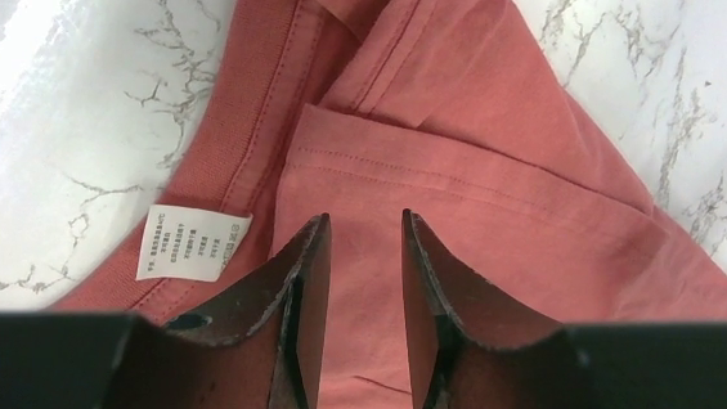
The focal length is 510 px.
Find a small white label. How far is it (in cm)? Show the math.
Location: (188, 242)
Opposite edges: (143, 241), (234, 252)
Apparent span = √((234 − 143)² + (252 − 241)²) = 92 px
True span ≈ 3.0 cm
Distance from the camera = focal length × true span ÷ apparent span = 510 × 3.0 ÷ 92 = 16.6 cm
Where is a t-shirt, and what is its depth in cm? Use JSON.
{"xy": [385, 85], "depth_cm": 16.5}
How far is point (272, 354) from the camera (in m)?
0.067
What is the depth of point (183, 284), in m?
0.176
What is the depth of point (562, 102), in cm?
19.5
